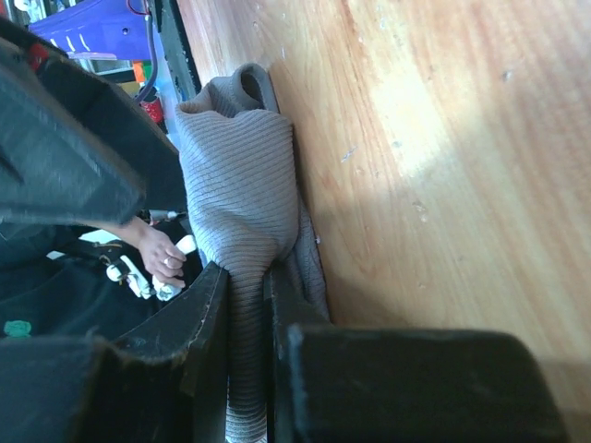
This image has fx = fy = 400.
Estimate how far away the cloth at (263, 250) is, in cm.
13.7
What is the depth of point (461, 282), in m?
0.070
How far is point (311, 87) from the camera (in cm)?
11.1
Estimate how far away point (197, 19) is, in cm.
24.8
